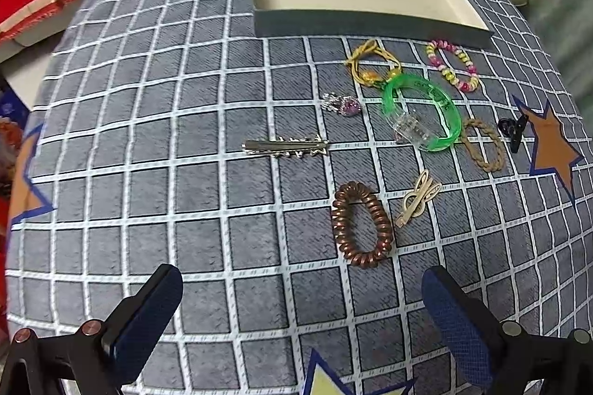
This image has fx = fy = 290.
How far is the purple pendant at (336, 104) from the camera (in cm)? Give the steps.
Actual size ≈ 3.3 cm
Edges: (320, 102), (361, 108)
Size in pixels = sqrt((361 - 320)^2 + (108 - 102)^2) = 41 px
Depth = focal length * actual size / size in pixels = 290 * 3.3 / 41 = 23.3 cm
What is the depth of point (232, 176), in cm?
20.3
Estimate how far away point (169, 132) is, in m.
0.21
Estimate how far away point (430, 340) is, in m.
0.17
